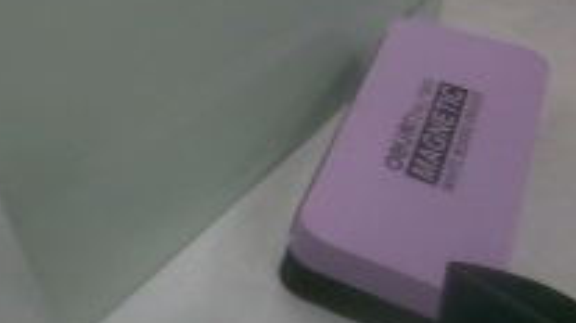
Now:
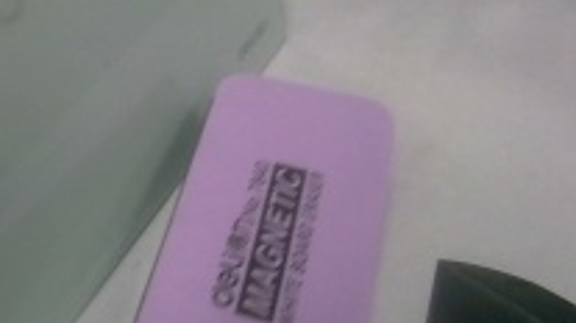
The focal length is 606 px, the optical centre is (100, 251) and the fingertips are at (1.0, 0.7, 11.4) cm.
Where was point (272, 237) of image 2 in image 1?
[437, 130]
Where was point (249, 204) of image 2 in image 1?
[417, 105]
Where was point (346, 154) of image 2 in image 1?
[504, 83]
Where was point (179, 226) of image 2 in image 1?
[357, 113]
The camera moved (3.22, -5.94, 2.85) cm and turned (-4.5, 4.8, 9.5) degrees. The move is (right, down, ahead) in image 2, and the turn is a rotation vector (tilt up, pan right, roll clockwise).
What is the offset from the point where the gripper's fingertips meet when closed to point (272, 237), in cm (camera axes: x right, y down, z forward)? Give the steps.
Match in image 1: (437, 130)
Lens distortion: small
Corrected for the turn = (437, 130) rotated by (4.5, -4.8, -9.5) degrees = (352, 36)
Disparity in y = 36 - 237 = -201 px
Pixels from centre = 36 - 251 = -215 px
Depth = (focal length * move down - pixels from centre * move ahead) / disparity = (606 * (-5.94) - (-215) * 2.85) / (-201) = (-3599.64 - (-612.75)) / (-201) = -2986.89 / (-201) = 14.9 cm
Right of the camera = (x - centre x) * depth / focal length = (272 - 100) * 14.9 / 606 = 4.2 cm
Down from the camera = (y - centre y) * depth / focal length = (237 - 251) * 14.9 / 606 = -0.3 cm
From the fingertips = (right, down, depth) - fingertips = (4.2, -0.3, 14.9) - (1.0, 0.7, 11.4) = (3.2, -1.0, 3.5) cm
Would the fingertips close on that exact spot? no
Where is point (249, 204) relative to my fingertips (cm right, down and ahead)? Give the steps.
Match in image 1: (417, 105)
Lens distortion: small
Corrected for the turn = (417, 105) rotated by (4.5, -4.8, -9.5) degrees = (331, 14)
Disparity in y = 14 - 204 = -190 px
Pixels from centre = 14 - 251 = -237 px
Depth = (focal length * move down - pixels from centre * move ahead) / disparity = (606 * (-5.94) - (-237) * 2.85) / (-190) = (-3599.64 - (-675.45)) / (-190) = -2924.19 / (-190) = 15.4 cm
Right of the camera = (x - centre x) * depth / focal length = (249 - 100) * 15.4 / 606 = 3.8 cm
Down from the camera = (y - centre y) * depth / focal length = (204 - 251) * 15.4 / 606 = -1.2 cm
From the fingertips = (right, down, depth) - fingertips = (3.8, -1.2, 15.4) - (1.0, 0.7, 11.4) = (2.8, -1.9, 4.0) cm
Would the fingertips close on that exact spot? no
